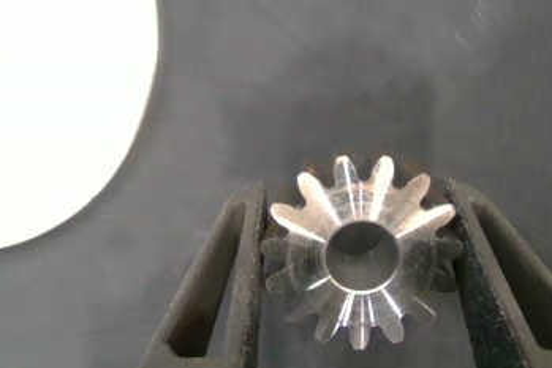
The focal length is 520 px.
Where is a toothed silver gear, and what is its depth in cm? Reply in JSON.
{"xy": [361, 250], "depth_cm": 10.7}
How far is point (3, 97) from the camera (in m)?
0.146
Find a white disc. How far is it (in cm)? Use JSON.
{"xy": [10, 155], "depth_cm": 15.0}
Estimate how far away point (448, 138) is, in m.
0.146
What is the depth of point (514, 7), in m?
0.137
